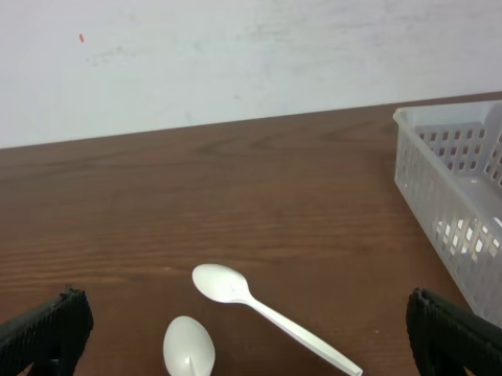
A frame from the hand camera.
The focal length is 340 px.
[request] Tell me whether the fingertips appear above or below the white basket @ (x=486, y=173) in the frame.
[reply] below
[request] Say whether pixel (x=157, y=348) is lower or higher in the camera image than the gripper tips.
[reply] lower
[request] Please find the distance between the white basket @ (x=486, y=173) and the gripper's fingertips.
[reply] approximately 41.5 cm
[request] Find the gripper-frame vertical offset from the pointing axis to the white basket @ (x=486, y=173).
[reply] 8.5 cm down
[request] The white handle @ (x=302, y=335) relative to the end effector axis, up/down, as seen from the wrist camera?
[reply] 14.3 cm down
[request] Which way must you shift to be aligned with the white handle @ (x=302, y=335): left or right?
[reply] right
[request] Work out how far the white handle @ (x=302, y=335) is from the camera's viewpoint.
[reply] approximately 25.9 cm
